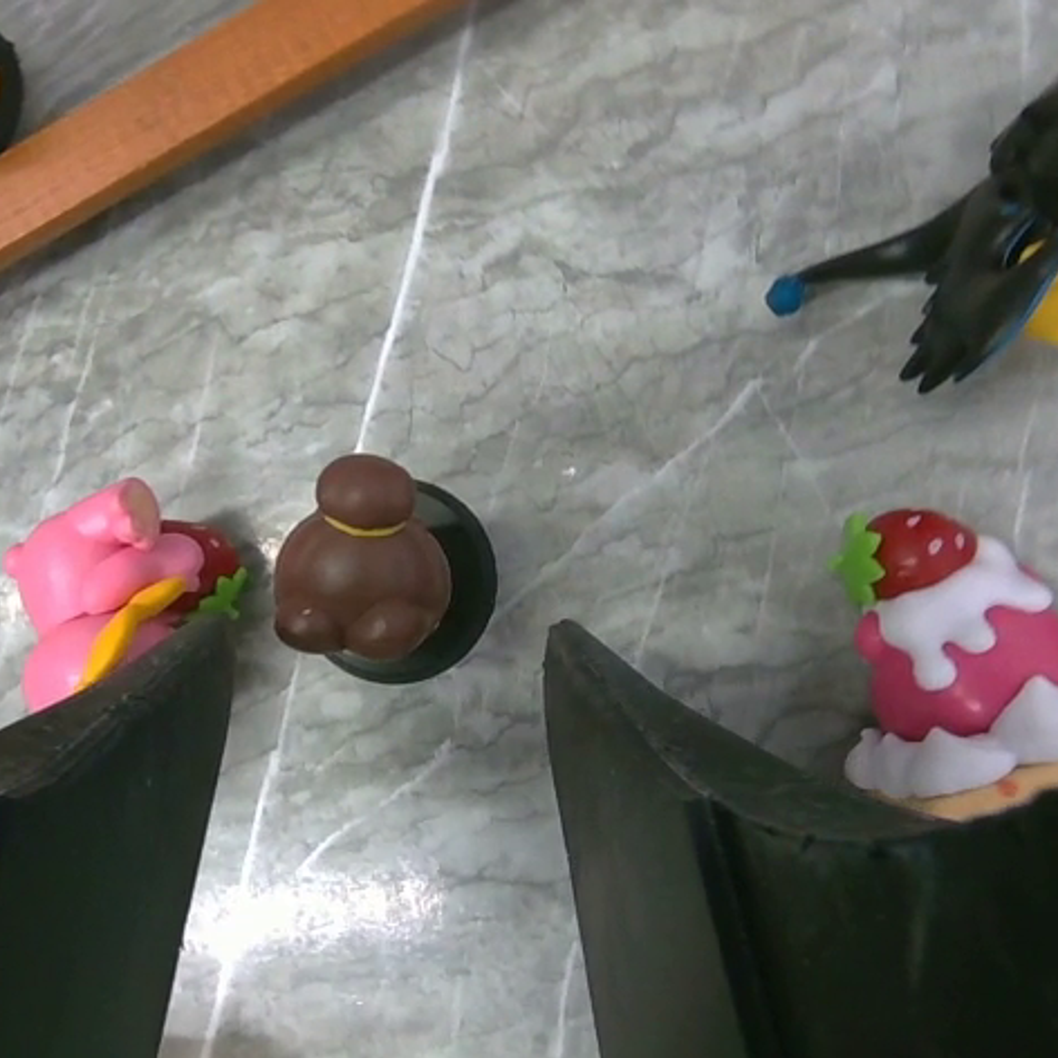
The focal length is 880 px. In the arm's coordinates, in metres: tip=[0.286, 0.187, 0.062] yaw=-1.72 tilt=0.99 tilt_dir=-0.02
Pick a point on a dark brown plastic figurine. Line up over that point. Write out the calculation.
Dark brown plastic figurine: pixel (384, 581)
Spot straight below the gripper: (382, 643)
Offset right in the picture ≈ 0.000 m
Offset up in the picture ≈ 0.010 m
Picture right, in the arm's axes = (cos(yaw), sin(yaw)) = (cos(-1.72), sin(-1.72)) = (-0.149, -0.989)
Picture up, in the arm's axes = (-sin(yaw), cos(yaw)) = (0.989, -0.149)
Move = offset right · picture right + offset up · picture up = 0.000 · (-0.149, -0.989) + 0.010 · (0.989, -0.149) = (0.010, -0.001) m
Goal = tip + move = (0.286, 0.187) + (0.010, -0.001) = (0.296, 0.186) m
Length of the move = √(0.010² + (-0.001)²) = 0.010 m
Lined up before the move (within 0.02 m)? 0.010 < 0.02, so yes
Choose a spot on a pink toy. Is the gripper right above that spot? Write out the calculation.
Pink toy: pixel (982, 678)
Spot straight below the gripper: (382, 643)
Offset right in the picture ≈ 0.100 m
Offset up in the picture ≈ -0.007 m
Picture right, in the arm's axes = (cos(yaw), sin(yaw)) = (cos(-1.72), sin(-1.72)) = (-0.149, -0.989)
Picture up, in the arm's axes = (-sin(yaw), cos(yaw)) = (0.989, -0.149)
Move = offset right · picture right + offset up · picture up = 0.100 · (-0.149, -0.989) + (-0.007) · (0.989, -0.149) = (-0.022, -0.098) m
Goal = tip + move = (0.286, 0.187) + (-0.022, -0.098) = (0.264, 0.089) m
Length of the move = √((-0.022)² + (-0.098)²) = 0.100 m
Lined up (within 0.02 m)? 0.100 ≥ 0.02, so no
